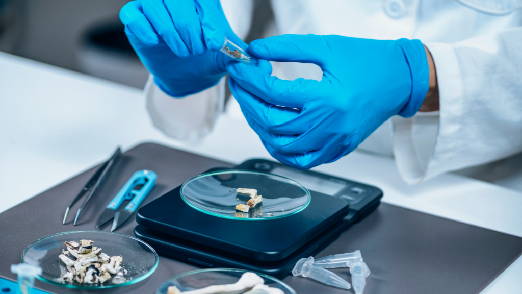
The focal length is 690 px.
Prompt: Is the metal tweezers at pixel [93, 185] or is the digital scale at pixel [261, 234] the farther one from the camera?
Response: The metal tweezers

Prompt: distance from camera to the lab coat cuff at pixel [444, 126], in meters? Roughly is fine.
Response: 0.62 meters

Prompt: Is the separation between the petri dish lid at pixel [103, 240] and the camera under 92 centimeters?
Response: Yes

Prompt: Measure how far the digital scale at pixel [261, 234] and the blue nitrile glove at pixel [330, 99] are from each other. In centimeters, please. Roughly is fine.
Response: 12 centimeters

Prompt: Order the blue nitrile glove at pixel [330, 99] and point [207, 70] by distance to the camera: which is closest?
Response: The blue nitrile glove at pixel [330, 99]

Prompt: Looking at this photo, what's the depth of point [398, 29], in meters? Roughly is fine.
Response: 0.67 meters

